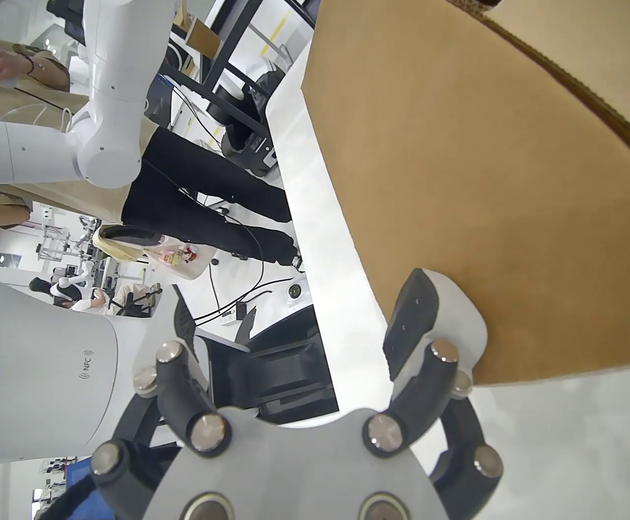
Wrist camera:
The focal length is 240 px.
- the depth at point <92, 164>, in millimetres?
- About 374 mm.
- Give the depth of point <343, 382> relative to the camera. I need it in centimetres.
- About 28.0 cm.
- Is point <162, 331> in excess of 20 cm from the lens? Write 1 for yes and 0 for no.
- 0
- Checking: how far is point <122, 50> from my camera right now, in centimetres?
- About 28.0 cm.
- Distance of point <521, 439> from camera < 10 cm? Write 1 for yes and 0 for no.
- 0
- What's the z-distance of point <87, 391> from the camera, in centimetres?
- About 28.9 cm.
